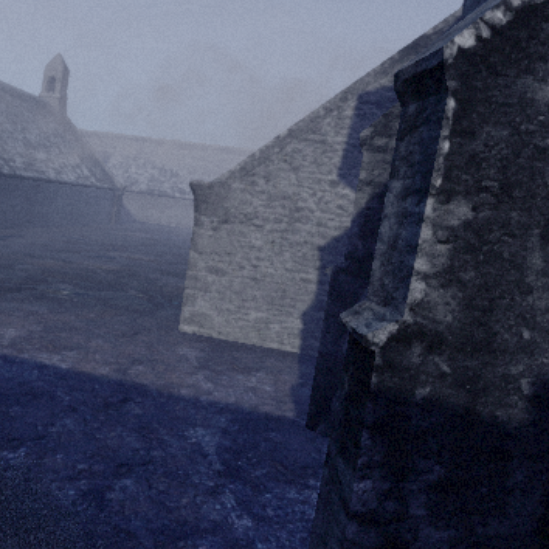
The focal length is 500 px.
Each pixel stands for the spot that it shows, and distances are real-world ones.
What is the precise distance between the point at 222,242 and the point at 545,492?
780 centimetres

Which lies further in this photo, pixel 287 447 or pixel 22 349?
pixel 22 349

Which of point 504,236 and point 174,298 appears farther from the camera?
point 174,298

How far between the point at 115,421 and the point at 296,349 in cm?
526

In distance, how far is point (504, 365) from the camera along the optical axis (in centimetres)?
359

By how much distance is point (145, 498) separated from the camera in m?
5.01

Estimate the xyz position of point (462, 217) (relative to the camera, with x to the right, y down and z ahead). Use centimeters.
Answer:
(116, -39, 335)

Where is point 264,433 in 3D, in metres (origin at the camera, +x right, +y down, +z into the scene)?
(-0.20, 2.03, 6.95)

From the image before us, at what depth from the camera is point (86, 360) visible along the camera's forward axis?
8.20m

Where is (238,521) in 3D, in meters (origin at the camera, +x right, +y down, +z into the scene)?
(-0.39, 2.26, 5.02)

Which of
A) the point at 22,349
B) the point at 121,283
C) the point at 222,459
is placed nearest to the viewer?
the point at 222,459

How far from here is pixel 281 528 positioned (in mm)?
5088

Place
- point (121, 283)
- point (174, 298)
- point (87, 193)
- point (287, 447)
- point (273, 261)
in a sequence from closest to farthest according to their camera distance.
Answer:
point (287, 447), point (273, 261), point (174, 298), point (121, 283), point (87, 193)

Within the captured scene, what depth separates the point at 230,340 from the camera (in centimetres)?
1103

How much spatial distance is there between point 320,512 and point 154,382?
14.7ft

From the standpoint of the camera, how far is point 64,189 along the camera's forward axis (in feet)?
96.1

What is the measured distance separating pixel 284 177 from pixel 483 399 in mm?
7597

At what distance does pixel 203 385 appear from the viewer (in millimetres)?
8178

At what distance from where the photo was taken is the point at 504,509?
3.74 m

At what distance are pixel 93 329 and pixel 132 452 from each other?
4749 mm

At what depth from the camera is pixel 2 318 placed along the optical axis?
9504 millimetres

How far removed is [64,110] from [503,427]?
135 ft

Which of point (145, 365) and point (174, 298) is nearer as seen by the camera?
point (145, 365)
